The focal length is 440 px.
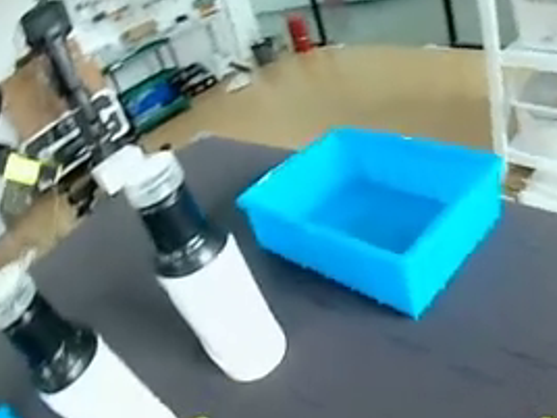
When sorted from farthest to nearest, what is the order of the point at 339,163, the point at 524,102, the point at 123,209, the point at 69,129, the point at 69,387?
the point at 69,129, the point at 524,102, the point at 123,209, the point at 339,163, the point at 69,387

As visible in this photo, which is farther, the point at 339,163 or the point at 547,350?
the point at 339,163

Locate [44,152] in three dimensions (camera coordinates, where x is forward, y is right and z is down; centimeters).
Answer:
(329.5, -198.1, -52.1)

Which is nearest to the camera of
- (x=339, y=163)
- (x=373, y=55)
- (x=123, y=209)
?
(x=339, y=163)

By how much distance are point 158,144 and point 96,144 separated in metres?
1.046

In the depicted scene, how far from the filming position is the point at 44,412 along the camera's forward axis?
1.358 feet

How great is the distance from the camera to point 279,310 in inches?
16.46

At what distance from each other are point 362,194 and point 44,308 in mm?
381

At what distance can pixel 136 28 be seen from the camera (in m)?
4.227

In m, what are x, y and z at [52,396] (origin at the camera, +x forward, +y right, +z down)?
(0.245, -0.157, 0.111)

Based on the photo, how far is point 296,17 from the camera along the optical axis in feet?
14.404

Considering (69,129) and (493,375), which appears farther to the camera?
(69,129)

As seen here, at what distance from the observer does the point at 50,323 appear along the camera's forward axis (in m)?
0.247

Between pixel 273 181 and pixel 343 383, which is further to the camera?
pixel 273 181

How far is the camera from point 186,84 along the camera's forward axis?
4.338 meters

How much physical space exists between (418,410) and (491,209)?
21.1 cm

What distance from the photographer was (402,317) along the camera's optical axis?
0.358 meters

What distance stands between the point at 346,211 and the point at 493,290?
0.677 feet

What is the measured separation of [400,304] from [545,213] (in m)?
0.195

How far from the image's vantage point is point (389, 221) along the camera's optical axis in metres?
0.466

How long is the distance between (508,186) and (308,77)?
2.399m

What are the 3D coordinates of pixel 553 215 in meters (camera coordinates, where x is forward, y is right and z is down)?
(0.389, 0.280, -0.001)

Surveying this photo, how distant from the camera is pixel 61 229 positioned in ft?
9.651
